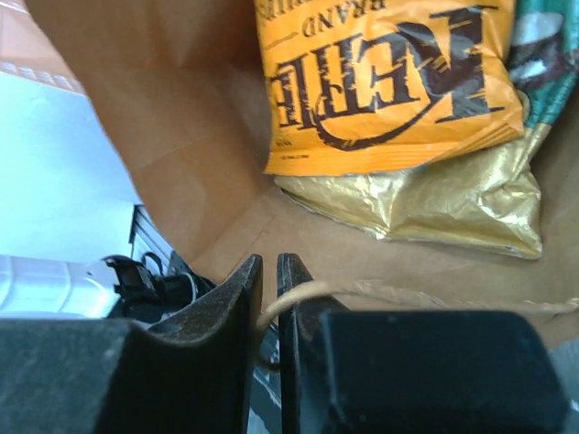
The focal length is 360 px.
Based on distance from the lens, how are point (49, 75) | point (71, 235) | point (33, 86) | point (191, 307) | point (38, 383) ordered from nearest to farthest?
point (38, 383)
point (191, 307)
point (49, 75)
point (33, 86)
point (71, 235)

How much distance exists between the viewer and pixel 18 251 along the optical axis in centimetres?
69.2

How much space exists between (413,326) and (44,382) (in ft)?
0.107

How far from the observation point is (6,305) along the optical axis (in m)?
0.398

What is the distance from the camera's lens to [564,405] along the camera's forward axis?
1.18 inches

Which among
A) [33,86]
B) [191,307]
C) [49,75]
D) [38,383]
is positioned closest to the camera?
[38,383]

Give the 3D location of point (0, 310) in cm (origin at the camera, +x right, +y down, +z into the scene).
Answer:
(-32.4, 10.5, 39.9)

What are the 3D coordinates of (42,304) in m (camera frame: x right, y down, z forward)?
(-0.294, 0.104, 0.423)

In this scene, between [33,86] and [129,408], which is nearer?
[129,408]

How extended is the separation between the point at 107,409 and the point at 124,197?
0.824 m

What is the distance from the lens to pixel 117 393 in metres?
0.035

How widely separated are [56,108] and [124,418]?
0.761 m

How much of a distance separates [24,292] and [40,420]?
0.474m

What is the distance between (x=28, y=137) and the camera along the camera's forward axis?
2.087 ft

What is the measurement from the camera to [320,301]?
0.091 metres

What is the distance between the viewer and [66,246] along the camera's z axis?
744 millimetres

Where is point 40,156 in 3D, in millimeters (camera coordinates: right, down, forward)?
(-458, -112, 658)

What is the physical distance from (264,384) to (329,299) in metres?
0.419

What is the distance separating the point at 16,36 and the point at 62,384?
0.656m

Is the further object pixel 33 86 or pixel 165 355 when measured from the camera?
pixel 33 86

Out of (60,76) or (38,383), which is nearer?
(38,383)

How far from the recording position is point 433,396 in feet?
0.097

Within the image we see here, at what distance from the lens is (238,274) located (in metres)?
0.118
